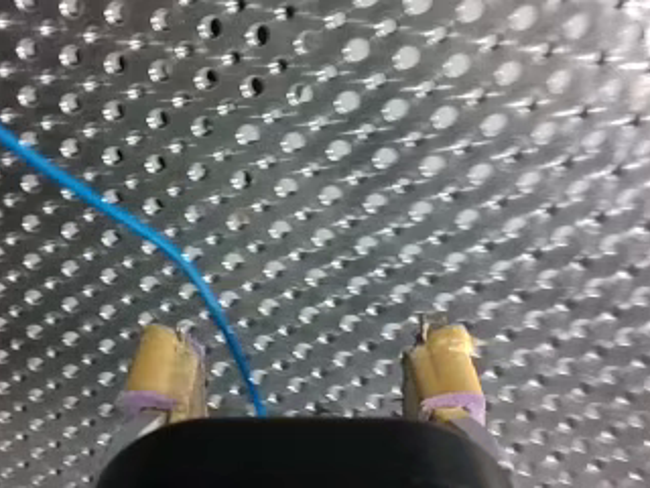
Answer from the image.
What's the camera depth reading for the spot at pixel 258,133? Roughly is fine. 26 cm
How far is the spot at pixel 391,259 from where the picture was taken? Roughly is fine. 27 cm
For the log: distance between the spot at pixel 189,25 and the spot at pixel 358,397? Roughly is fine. 19 cm
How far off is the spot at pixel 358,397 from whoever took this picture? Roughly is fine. 30 cm
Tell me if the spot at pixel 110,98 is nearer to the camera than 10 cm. no
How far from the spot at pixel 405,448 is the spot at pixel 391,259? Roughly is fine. 19 cm
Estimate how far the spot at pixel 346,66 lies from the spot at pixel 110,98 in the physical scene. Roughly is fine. 10 cm
